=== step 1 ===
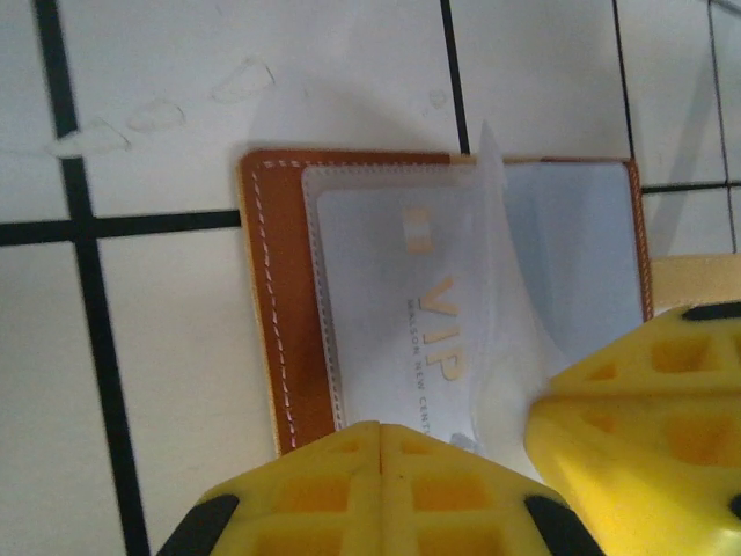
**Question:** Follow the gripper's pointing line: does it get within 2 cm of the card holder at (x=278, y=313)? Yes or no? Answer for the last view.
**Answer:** no

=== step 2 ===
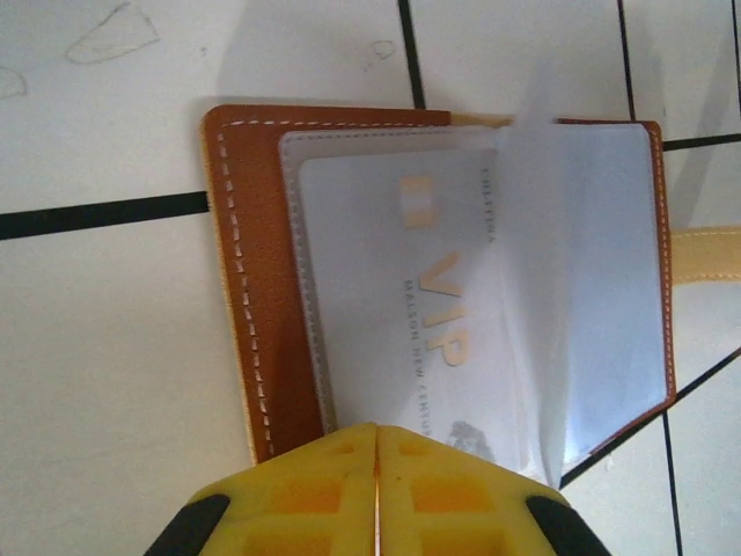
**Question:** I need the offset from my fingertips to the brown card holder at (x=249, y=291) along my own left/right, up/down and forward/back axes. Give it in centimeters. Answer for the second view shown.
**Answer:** 2.3 cm left, 3.3 cm up, 0.6 cm forward

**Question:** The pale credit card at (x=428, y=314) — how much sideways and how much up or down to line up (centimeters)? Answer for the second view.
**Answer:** 1.2 cm right, 1.9 cm up

